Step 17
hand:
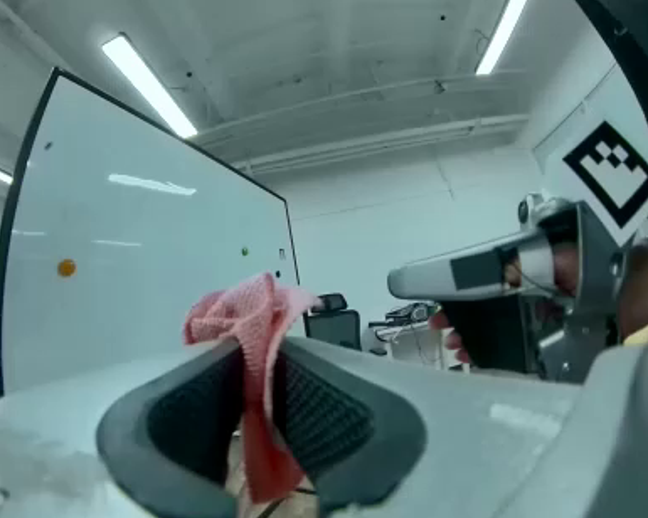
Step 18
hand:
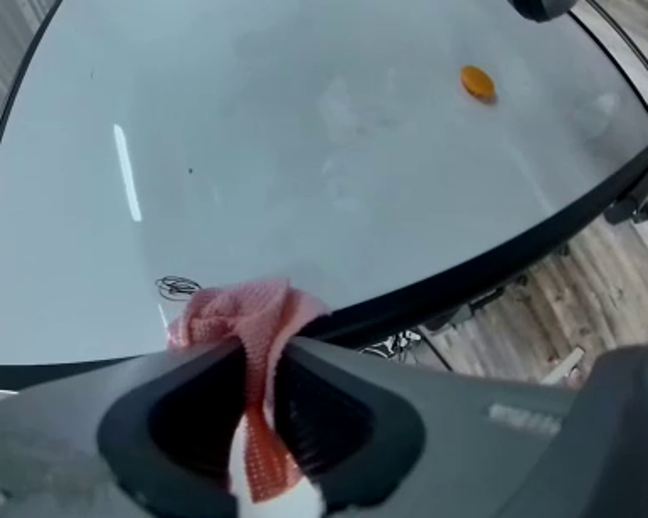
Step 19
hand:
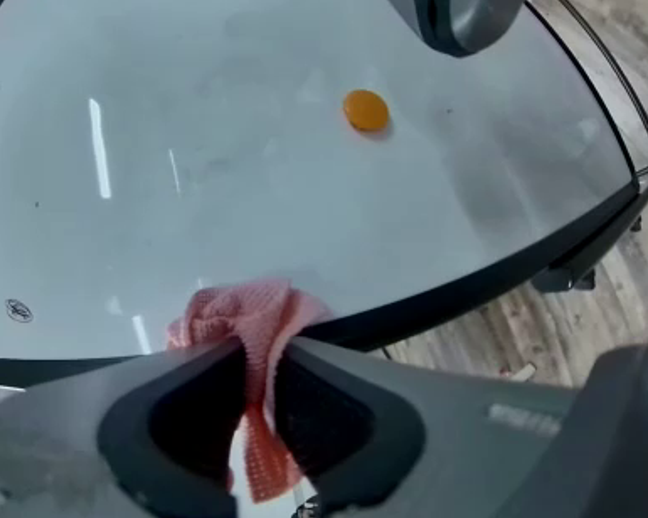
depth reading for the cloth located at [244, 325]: 11 centimetres.
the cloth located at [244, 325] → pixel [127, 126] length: 14 centimetres.
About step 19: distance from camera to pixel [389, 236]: 14 centimetres.
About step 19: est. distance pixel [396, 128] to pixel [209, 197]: 13 centimetres.
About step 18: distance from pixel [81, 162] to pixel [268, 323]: 18 centimetres.
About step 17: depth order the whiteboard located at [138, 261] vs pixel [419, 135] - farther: Pixel [419, 135].
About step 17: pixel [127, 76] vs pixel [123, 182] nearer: Pixel [123, 182].
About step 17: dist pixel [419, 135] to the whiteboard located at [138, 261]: 374 centimetres.
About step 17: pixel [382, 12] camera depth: 181 centimetres.
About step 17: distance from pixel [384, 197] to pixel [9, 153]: 463 centimetres.
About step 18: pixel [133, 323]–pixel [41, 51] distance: 39 centimetres.
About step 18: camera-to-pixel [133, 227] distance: 12 centimetres.
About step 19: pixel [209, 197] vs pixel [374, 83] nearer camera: Pixel [209, 197].
